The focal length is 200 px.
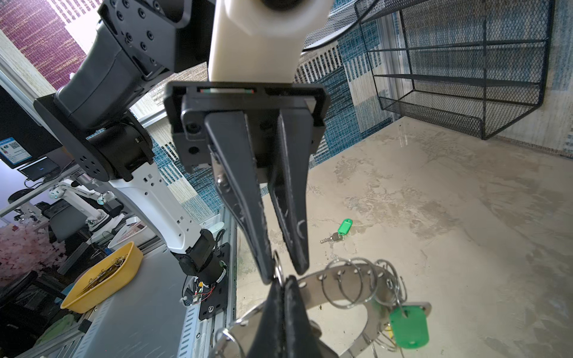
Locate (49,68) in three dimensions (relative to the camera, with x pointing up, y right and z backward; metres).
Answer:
(0.277, -0.638, -0.547)

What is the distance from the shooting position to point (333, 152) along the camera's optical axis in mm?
820

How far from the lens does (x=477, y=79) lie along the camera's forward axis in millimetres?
472

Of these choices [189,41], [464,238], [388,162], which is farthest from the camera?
[388,162]

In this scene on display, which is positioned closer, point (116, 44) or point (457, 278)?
point (116, 44)

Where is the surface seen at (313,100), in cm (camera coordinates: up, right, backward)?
(4.9, 2.1, -13.9)

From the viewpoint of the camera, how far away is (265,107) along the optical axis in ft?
0.391

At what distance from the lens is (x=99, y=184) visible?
34.0cm

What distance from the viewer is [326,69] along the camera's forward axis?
0.684 m

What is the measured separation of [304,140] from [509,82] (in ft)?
1.869

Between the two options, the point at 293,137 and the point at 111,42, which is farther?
the point at 111,42

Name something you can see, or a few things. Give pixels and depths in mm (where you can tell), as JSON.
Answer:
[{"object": "flat grey disc", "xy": [309, 280], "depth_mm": 103}, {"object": "green tag", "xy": [408, 325]}]

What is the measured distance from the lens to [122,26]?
16.7 centimetres

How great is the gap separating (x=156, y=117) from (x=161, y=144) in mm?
92

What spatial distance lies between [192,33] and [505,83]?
0.605 meters

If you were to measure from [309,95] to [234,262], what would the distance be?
0.525m

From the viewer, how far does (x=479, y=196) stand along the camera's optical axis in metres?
0.392

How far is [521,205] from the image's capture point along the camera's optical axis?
0.348m
